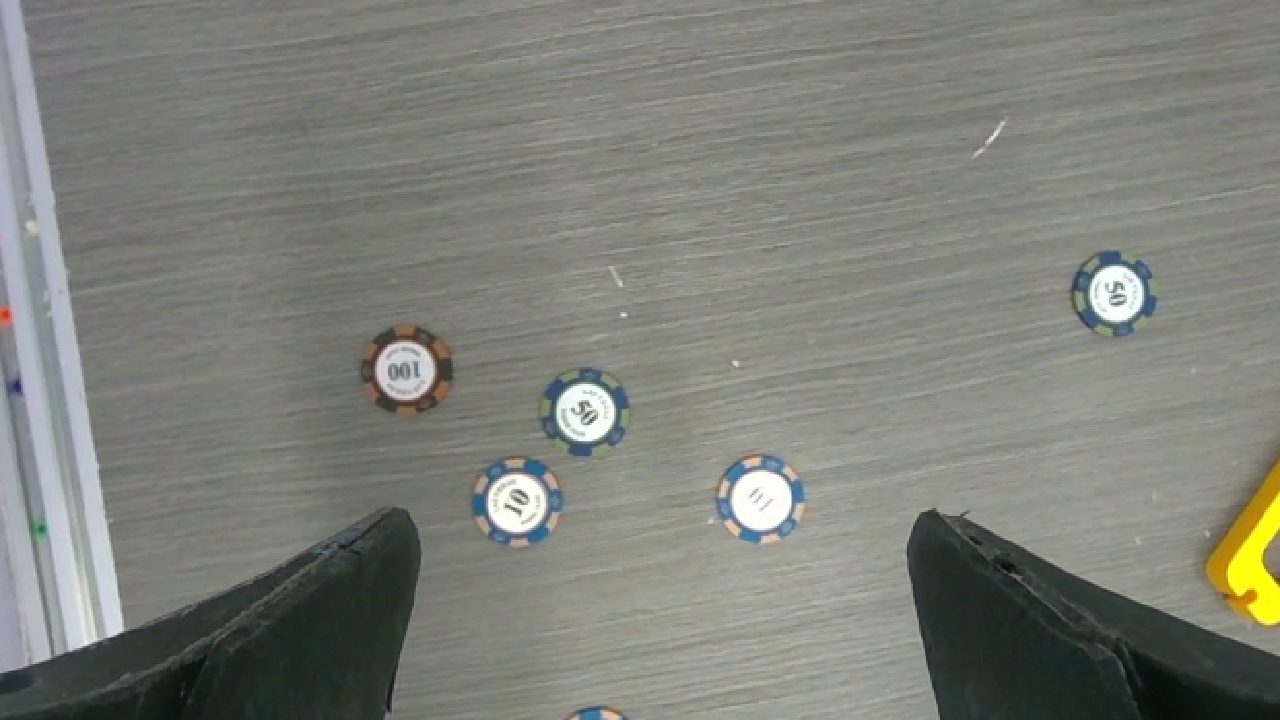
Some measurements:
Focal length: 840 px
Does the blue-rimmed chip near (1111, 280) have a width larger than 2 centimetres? Yes.
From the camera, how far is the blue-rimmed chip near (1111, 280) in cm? 39.4 centimetres.
